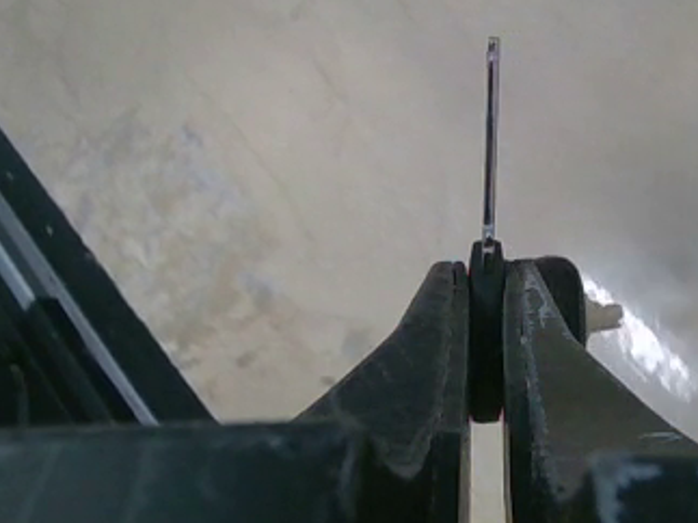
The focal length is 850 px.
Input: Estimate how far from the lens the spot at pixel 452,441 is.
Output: 7.6 cm
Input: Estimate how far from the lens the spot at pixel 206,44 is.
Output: 38.9 cm
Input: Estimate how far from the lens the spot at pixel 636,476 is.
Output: 3.2 cm
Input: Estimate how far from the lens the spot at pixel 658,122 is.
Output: 25.0 cm
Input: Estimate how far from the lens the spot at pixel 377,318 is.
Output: 31.8 cm
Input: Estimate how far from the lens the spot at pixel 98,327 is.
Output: 43.0 cm
